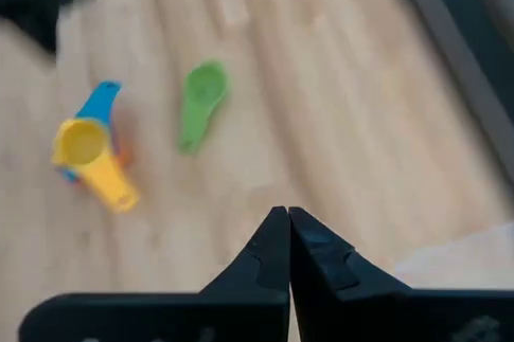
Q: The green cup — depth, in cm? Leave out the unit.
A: 50.0
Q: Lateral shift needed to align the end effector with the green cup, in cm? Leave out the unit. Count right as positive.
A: -9.1
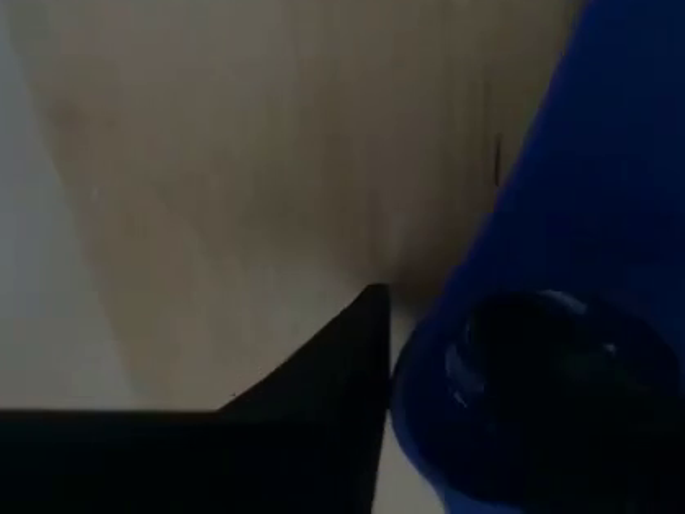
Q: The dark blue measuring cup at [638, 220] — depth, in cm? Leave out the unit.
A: 8.8
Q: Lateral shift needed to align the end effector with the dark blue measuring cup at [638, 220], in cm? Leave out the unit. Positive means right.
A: 3.0
